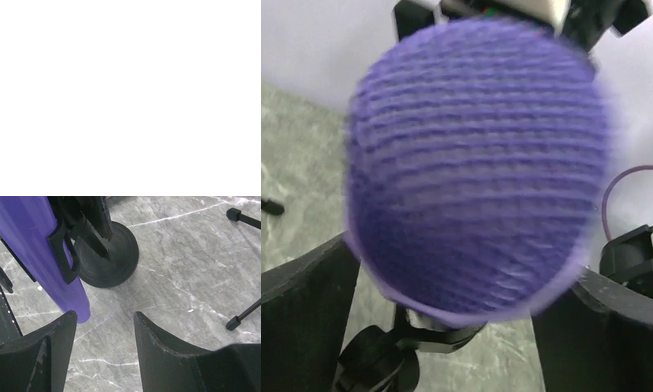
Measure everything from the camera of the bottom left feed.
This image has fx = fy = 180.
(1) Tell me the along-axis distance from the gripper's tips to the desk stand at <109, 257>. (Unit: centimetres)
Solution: 15.4 cm
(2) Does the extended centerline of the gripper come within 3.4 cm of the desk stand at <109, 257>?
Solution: no
